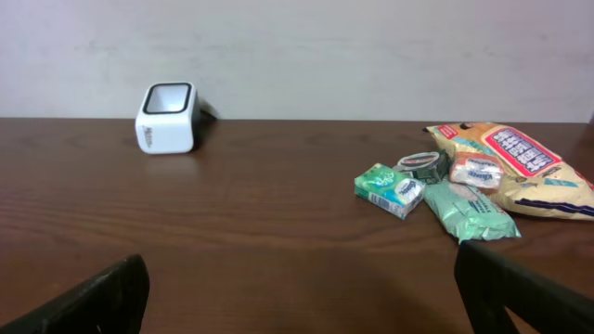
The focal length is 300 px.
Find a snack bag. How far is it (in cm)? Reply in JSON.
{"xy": [545, 190], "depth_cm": 32.3}
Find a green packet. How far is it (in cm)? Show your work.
Pixel: (386, 186)
Edges: (362, 174), (417, 203)
Size in pixels = √((417 - 362)² + (203 - 174)²) = 62 px
Actual size ≈ 7.6 cm
Distance from the camera = focal length · actual size / size in pixels = 300 · 7.6 / 62 = 36.8 cm
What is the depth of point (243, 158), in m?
0.48
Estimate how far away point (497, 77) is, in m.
0.55
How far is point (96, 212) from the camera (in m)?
0.37
